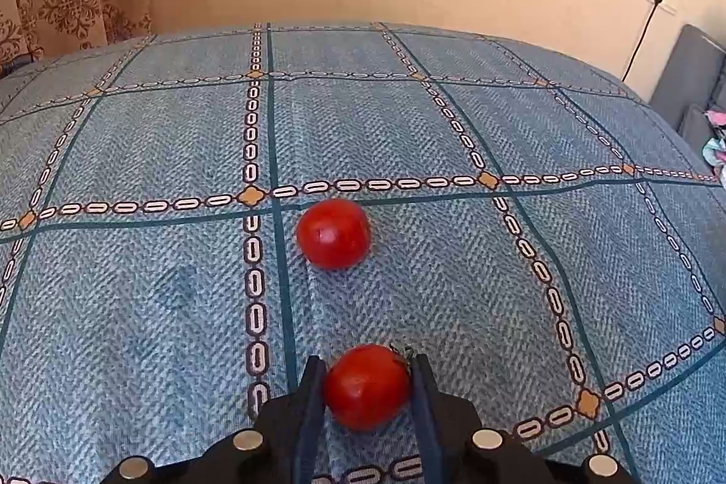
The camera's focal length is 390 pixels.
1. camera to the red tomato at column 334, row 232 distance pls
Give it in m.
0.14 m, roughly.
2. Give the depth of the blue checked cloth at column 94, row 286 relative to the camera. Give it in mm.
130 mm.
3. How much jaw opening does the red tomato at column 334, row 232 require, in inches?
Looks like 1 in.
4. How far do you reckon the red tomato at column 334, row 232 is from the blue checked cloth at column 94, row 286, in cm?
The distance is about 10 cm.
